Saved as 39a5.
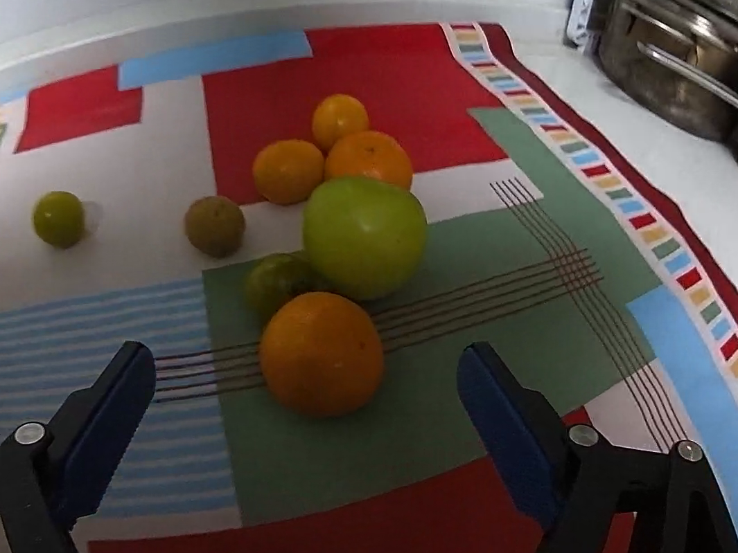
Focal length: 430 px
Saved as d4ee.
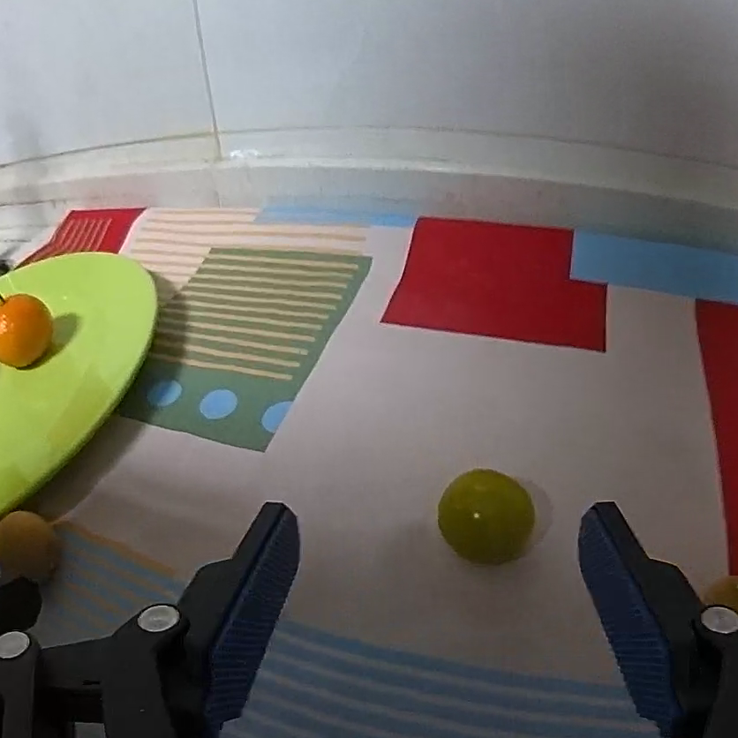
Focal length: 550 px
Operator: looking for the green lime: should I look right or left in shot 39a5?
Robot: Left
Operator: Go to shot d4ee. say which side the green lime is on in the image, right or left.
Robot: Right
